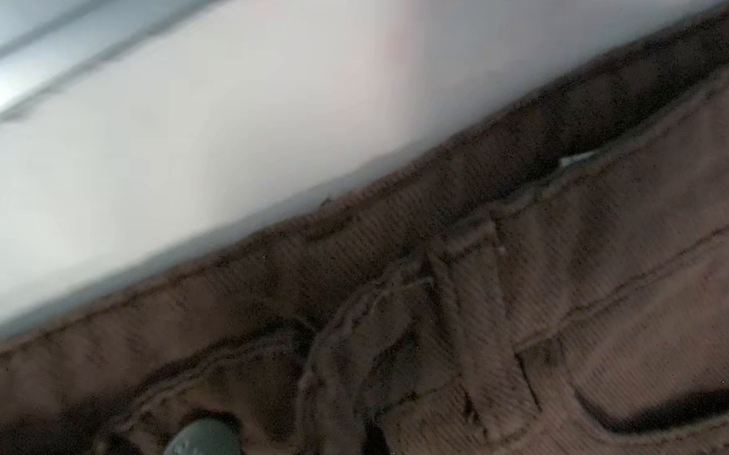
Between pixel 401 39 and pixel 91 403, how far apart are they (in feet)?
0.35

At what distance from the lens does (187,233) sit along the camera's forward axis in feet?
0.30

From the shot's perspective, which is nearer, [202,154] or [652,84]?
[202,154]

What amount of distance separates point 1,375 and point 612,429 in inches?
6.23

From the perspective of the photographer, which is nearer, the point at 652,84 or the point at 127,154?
the point at 127,154

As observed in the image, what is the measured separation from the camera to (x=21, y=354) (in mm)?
90

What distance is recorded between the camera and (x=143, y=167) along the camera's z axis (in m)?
0.09

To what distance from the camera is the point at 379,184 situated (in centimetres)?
10.0

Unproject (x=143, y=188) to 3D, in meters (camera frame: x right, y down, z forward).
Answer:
(-0.049, -0.008, 0.089)

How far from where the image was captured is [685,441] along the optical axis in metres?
0.13

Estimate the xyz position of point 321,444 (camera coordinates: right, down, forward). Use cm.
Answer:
(-0.9, 4.0, 8.5)

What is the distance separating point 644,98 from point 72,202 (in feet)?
0.47

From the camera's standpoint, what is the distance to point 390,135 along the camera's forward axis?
9.9 cm

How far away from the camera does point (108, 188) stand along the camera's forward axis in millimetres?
88

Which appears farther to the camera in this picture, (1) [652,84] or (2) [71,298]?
(1) [652,84]

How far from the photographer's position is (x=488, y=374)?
10.9 cm

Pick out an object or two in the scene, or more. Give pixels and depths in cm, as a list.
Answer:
- puckered waistband (663, 195): 11.2 cm

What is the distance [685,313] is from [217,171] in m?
0.13
